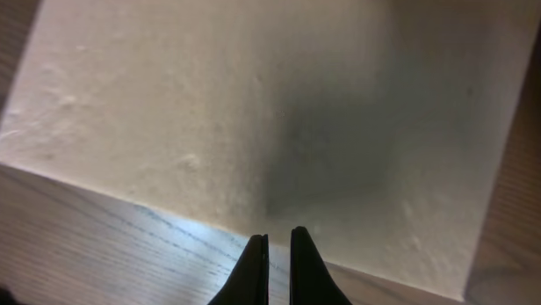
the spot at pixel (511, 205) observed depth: 238 mm
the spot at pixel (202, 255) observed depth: 254 mm
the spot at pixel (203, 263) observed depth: 255 mm
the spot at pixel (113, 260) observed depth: 257 mm
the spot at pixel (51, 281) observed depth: 262 mm
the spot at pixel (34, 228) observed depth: 255 mm
